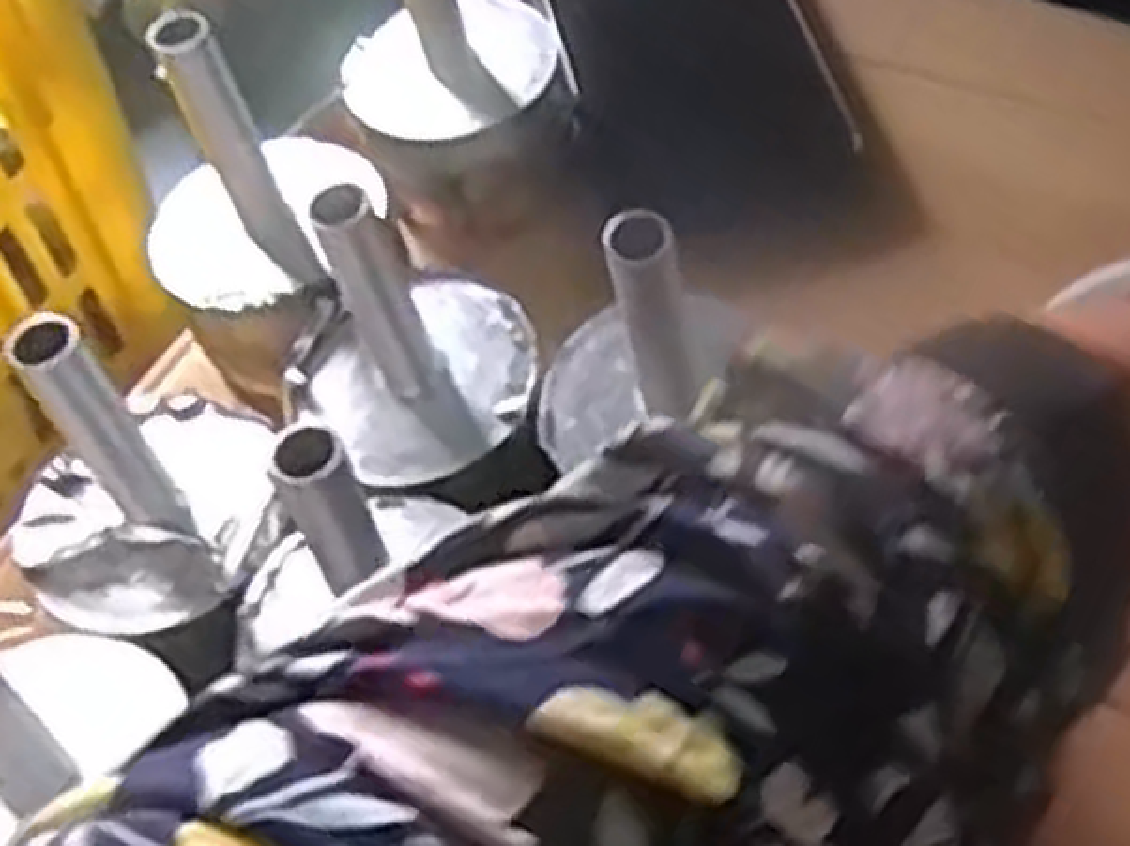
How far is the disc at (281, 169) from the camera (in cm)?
38.7
